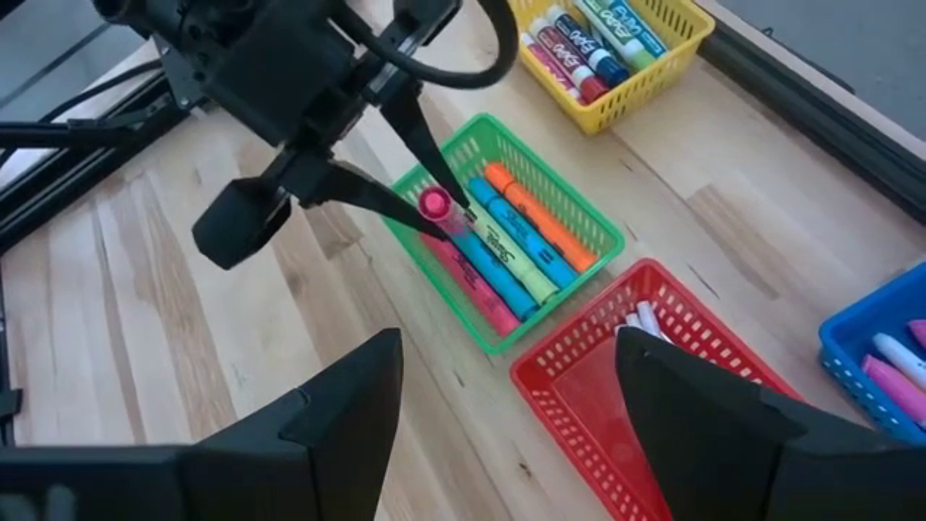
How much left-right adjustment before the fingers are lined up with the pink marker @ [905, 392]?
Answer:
230 mm right.
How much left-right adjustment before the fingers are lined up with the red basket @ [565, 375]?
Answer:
58 mm right.
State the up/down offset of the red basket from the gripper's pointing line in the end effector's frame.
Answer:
132 mm down.
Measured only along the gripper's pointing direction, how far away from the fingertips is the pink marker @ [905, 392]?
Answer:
About 118 mm.
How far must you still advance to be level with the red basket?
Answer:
About 181 mm.
